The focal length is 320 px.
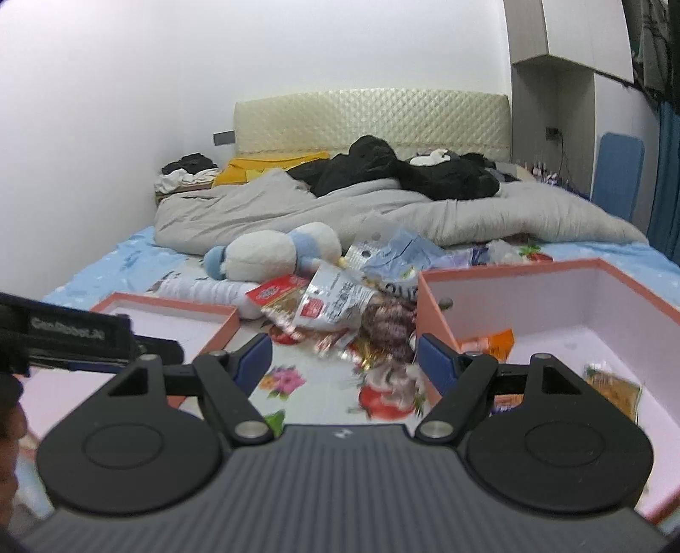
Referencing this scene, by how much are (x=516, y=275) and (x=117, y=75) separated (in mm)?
2034

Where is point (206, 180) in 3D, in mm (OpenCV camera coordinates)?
(-849, -516, 1763)

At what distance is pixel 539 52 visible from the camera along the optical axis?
4.016ft

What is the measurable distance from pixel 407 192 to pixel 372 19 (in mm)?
1587

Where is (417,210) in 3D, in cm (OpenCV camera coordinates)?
(17.4, -13.0, 74.2)

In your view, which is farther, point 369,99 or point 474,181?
point 369,99

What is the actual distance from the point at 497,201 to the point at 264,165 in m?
1.434

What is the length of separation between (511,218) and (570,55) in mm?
1399

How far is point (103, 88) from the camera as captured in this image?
44.03 inches

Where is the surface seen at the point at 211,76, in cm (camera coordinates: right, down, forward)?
(-95.0, -133.8, 182.0)

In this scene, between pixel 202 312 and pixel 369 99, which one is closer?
pixel 202 312

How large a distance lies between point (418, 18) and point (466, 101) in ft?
2.192

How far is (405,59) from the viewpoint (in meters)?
1.715

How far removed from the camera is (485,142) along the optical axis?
1.786 meters

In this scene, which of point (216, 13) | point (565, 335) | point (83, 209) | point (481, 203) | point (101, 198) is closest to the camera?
point (565, 335)

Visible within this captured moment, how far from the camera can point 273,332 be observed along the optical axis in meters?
0.469

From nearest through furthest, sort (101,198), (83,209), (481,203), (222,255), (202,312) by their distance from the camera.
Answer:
1. (202,312)
2. (222,255)
3. (481,203)
4. (83,209)
5. (101,198)

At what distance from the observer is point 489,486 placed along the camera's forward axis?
3.9 cm

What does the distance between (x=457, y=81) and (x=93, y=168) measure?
2.220 meters

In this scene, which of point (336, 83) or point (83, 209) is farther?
point (336, 83)

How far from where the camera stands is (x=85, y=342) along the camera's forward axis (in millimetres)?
110

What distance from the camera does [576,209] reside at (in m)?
0.730

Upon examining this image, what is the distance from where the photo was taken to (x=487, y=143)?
178.5 centimetres
